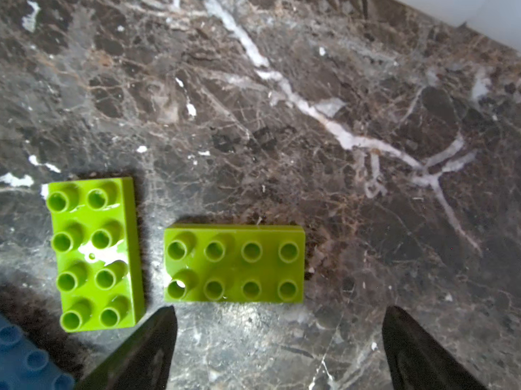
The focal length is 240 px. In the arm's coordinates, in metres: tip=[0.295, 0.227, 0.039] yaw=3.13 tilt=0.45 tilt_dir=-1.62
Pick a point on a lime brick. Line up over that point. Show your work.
Lime brick: at (226, 263)
Spot straight below the gripper: (274, 303)
Offset right in the picture ~ -0.021 m
Offset up in the picture ~ 0.017 m
Picture right, in the arm's axes = (cos(yaw), sin(yaw)) = (cos(3.13), sin(3.13)) = (-1.000, 0.012)
Picture up, in the arm's axes = (-sin(yaw), cos(yaw)) = (-0.012, -1.000)
Move = offset right * picture right + offset up * picture up = -0.021 * (-1.000, 0.012) + 0.017 * (-0.012, -1.000) = (0.021, -0.017) m
Target = tip + move = (0.295, 0.227) + (0.021, -0.017) = (0.316, 0.210) m
Distance to move = sqrt(0.021**2 + (-0.017)**2) = 0.027 m
Lined up to begin with (within 0.02 m)? 0.027 >= 0.02, so no
